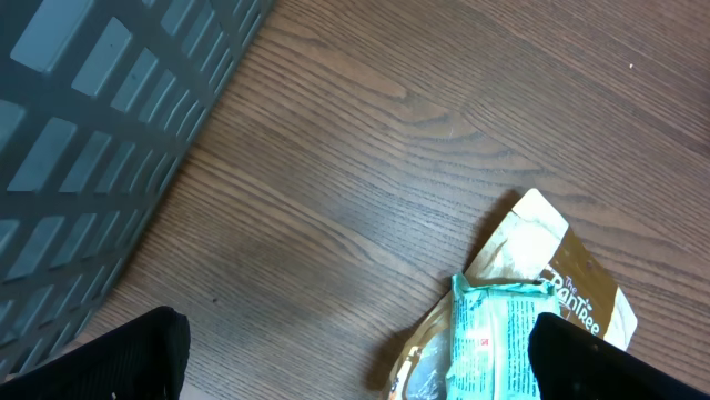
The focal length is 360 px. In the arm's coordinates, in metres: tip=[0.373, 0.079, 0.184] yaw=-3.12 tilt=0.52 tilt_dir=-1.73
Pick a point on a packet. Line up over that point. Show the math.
Packet: pixel (534, 250)
Where the gripper would land: (330, 255)
Gap right in the picture ≈ 0.149 m
Gap up in the picture ≈ 0.007 m
Picture right, in the arm's axes = (cos(yaw), sin(yaw)) = (cos(-3.12), sin(-3.12)) = (-1.000, -0.022)
Picture up, in the arm's axes = (-sin(yaw), cos(yaw)) = (0.022, -1.000)
Move = gap right × picture right + gap up × picture up = 0.149 × (-1.000, -0.022) + 0.007 × (0.022, -1.000) = (-0.149, -0.010) m
New position = tip + move = (0.373, 0.079) + (-0.149, -0.010) = (0.224, 0.069) m
Length of the move = √((-0.149)² + (-0.010)²) = 0.149 m
Lined up before the move (within 0.02 m)? 0.149 ≥ 0.02, so no
